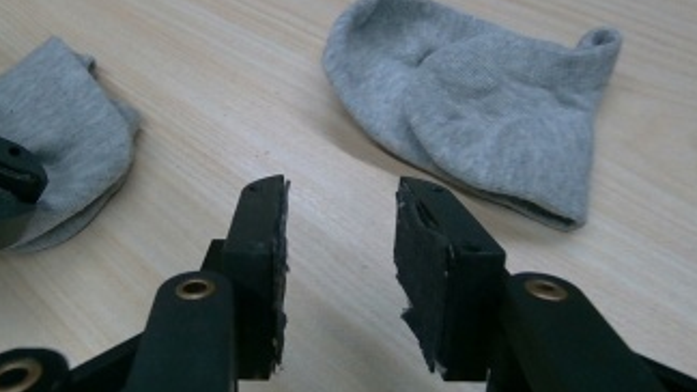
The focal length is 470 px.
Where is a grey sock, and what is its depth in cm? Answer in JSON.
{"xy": [470, 95], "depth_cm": 16.2}
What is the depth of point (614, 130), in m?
0.164
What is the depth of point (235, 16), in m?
0.214
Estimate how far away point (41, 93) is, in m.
0.169
